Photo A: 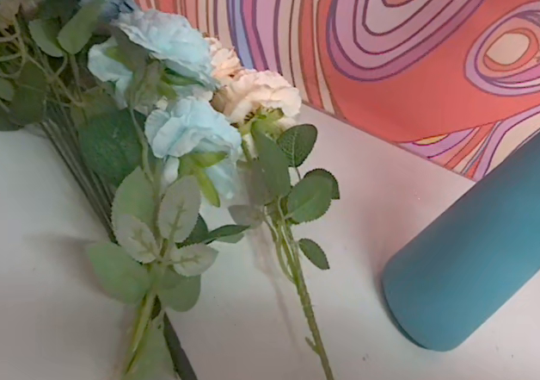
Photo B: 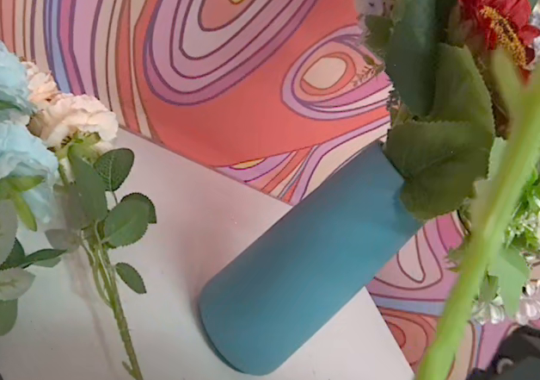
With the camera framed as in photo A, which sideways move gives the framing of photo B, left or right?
Right
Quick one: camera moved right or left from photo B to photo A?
Left
